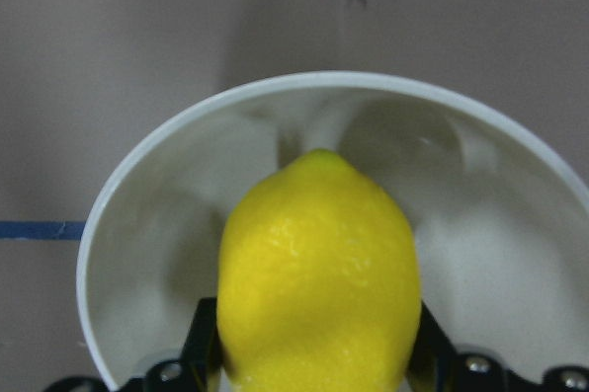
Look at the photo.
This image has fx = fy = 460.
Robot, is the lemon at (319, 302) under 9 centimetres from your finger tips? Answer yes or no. yes
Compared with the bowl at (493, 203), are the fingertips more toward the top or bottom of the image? bottom
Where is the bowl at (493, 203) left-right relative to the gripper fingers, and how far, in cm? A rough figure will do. 7 centimetres to the right
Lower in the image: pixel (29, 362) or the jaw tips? pixel (29, 362)
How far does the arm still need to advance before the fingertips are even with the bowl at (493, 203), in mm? around 7 millimetres
